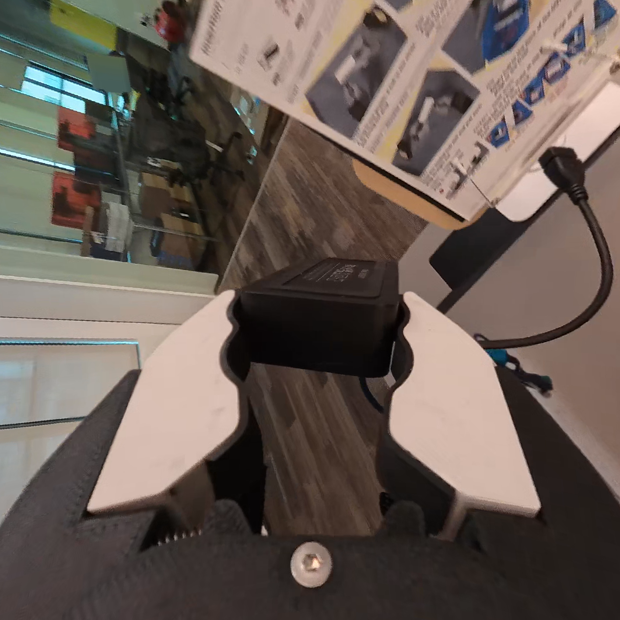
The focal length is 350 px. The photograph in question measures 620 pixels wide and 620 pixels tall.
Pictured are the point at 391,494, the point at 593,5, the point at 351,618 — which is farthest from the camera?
the point at 593,5

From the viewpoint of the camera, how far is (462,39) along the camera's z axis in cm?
40.7

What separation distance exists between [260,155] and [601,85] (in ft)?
9.94

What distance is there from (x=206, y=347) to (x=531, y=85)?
0.55 metres

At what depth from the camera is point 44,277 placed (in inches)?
118.51

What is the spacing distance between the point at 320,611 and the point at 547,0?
57.5 centimetres

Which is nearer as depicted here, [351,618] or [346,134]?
[351,618]

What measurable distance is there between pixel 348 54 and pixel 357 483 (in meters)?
1.96

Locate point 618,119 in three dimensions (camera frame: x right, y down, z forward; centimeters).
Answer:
(46.3, -28.4, 51.8)

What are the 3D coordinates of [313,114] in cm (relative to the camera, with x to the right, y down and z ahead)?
(0.5, -24.0, 44.2)

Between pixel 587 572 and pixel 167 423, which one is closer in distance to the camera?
pixel 587 572

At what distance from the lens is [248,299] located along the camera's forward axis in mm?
111

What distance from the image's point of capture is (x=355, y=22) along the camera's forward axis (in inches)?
15.27

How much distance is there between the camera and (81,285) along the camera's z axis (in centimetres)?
289.0

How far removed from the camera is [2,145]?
14.476 feet

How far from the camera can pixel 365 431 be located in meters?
1.89

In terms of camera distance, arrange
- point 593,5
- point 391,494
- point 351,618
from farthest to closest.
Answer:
point 593,5, point 391,494, point 351,618

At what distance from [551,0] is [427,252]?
17.69 inches

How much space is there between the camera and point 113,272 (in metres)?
3.27

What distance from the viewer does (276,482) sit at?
2.59m

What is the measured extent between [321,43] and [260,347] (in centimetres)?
41.7

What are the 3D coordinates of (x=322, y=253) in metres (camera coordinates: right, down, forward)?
(0.089, -0.364, 2.316)

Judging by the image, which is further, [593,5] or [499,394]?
[593,5]
